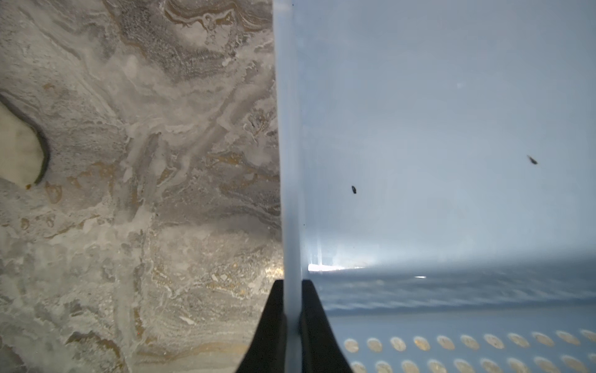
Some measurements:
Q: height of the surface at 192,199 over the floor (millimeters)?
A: around 0 millimetres
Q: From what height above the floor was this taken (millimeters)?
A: around 152 millimetres
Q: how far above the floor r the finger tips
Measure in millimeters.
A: around 59 millimetres
